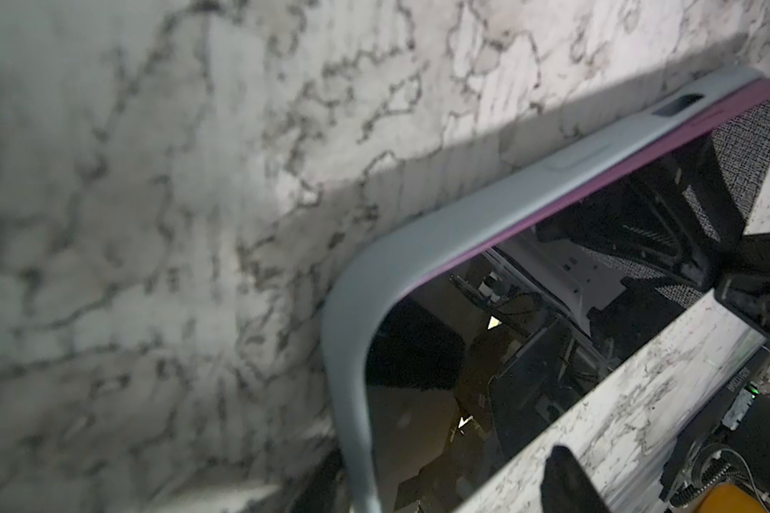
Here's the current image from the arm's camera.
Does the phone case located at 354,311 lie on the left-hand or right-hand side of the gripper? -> left
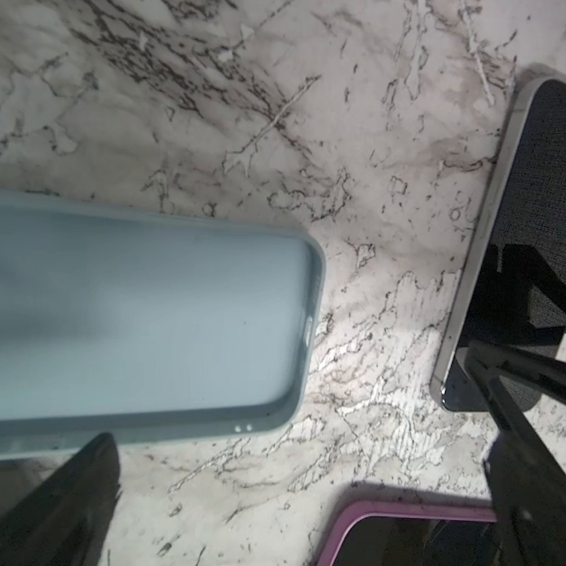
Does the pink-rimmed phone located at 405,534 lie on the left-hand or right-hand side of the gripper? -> right
